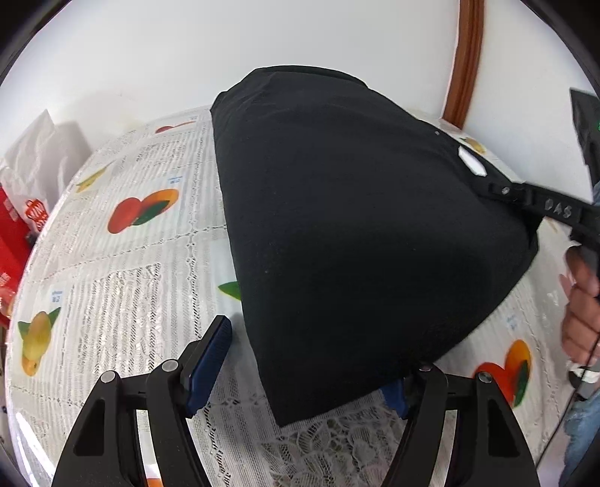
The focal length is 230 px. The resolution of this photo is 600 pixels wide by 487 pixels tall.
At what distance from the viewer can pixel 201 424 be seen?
4.39 inches

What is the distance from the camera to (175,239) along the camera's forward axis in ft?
0.684

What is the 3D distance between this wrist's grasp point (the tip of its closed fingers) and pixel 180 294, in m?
0.104

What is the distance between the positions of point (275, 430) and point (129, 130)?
620 millimetres

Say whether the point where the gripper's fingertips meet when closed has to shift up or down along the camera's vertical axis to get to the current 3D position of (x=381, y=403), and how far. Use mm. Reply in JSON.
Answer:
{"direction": "down", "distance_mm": 62}

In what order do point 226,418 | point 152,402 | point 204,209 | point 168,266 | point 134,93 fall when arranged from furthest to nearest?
1. point 134,93
2. point 204,209
3. point 168,266
4. point 226,418
5. point 152,402

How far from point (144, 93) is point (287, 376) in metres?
0.552

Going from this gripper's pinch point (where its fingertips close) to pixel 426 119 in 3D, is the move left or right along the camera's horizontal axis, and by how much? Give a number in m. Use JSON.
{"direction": "right", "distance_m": 0.330}

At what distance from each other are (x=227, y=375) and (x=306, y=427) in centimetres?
6.2

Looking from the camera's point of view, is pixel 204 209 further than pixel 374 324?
Yes

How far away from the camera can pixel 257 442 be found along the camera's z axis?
0.108m

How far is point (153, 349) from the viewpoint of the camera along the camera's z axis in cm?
14.2

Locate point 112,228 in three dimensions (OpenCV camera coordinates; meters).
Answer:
(-0.231, -0.039, 0.220)

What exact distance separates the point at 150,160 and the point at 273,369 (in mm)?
399

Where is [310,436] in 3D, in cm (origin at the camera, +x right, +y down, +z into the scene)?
(0.9, 11.1, 11.2)

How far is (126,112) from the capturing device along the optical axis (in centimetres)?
32.1

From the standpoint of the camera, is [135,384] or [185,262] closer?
[135,384]

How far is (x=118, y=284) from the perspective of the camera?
17.5 centimetres

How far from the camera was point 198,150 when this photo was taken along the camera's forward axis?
32.4 cm

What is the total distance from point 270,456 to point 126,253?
22.8 cm

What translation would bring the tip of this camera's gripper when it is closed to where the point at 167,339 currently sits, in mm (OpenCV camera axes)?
(-98, 26, 18)

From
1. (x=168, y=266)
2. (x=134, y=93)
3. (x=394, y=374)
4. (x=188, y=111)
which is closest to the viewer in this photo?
(x=394, y=374)

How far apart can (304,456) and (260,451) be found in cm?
2.8

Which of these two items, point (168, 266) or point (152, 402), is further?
point (168, 266)

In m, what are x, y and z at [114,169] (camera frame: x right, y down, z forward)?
(-0.338, -0.167, 0.305)

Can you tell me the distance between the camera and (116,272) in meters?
0.182

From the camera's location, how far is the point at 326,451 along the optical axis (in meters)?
0.106
